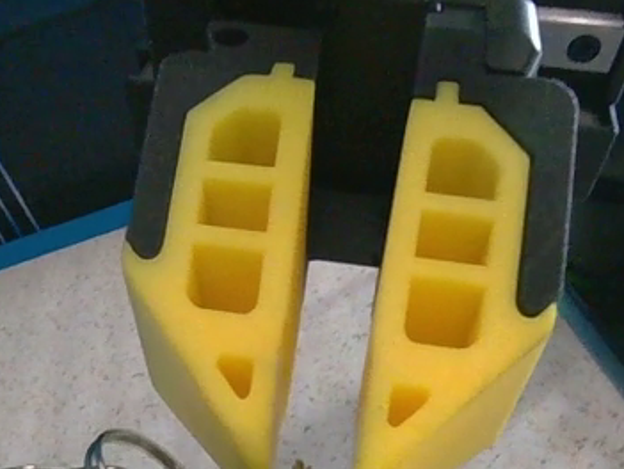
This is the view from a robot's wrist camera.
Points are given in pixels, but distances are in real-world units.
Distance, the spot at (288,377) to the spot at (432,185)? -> 39 mm.
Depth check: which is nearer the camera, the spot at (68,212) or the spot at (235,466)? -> The spot at (235,466).
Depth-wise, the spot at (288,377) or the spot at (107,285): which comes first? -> The spot at (288,377).
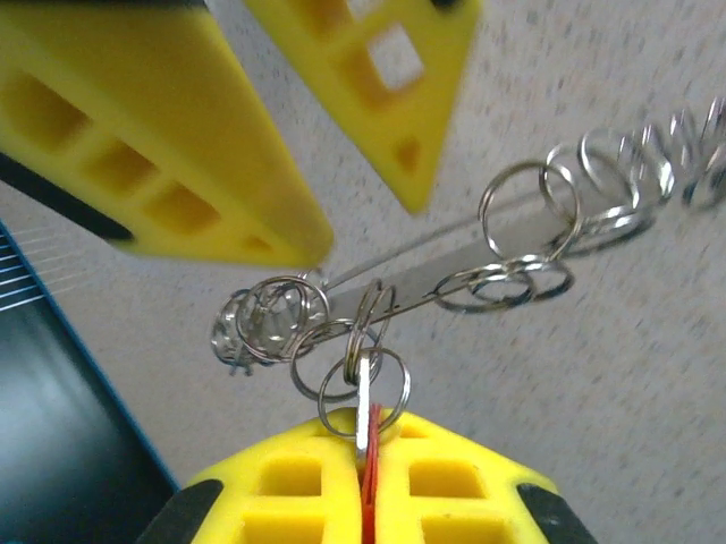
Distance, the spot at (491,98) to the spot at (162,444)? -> 539 mm.
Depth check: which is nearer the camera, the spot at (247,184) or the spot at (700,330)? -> The spot at (247,184).
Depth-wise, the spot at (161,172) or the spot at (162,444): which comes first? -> The spot at (161,172).
